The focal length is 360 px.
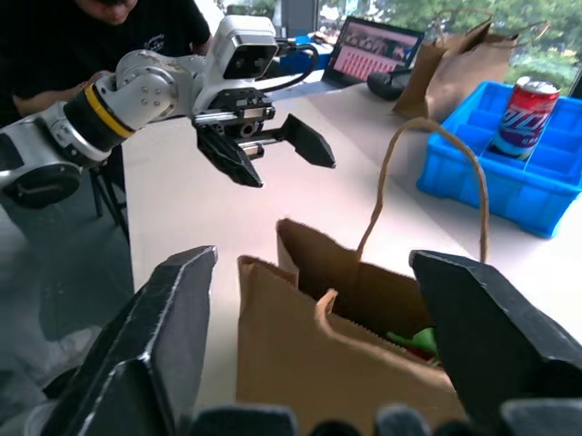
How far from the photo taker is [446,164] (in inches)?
19.49

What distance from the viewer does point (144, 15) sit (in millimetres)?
889

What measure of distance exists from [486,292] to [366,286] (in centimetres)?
18.2

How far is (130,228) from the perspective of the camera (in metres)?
0.490

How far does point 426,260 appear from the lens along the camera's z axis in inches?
3.80

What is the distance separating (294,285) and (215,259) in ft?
0.398

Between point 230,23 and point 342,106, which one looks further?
point 342,106

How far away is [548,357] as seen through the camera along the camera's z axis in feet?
0.188

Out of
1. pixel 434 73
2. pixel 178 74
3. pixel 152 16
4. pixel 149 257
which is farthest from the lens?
pixel 152 16

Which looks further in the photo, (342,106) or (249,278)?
(342,106)

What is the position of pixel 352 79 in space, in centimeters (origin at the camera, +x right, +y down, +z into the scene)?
(20.1, -42.1, 108.3)

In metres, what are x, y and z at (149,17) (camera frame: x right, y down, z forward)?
(-0.344, -0.507, 0.895)

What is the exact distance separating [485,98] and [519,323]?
2.386 ft

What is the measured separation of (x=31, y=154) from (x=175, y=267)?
318 mm

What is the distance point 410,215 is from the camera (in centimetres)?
50.5

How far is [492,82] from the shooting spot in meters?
0.668

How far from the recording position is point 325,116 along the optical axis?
743 millimetres

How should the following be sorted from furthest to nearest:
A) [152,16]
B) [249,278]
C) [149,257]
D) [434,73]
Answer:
[152,16] > [434,73] > [149,257] > [249,278]

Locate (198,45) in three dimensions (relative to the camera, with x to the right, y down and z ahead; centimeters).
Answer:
(-23.7, -46.9, 96.8)

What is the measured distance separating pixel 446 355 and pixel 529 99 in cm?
54.8

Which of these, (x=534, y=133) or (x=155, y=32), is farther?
(x=155, y=32)

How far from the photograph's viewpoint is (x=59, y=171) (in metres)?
0.327

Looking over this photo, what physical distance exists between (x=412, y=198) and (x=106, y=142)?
16.10 inches
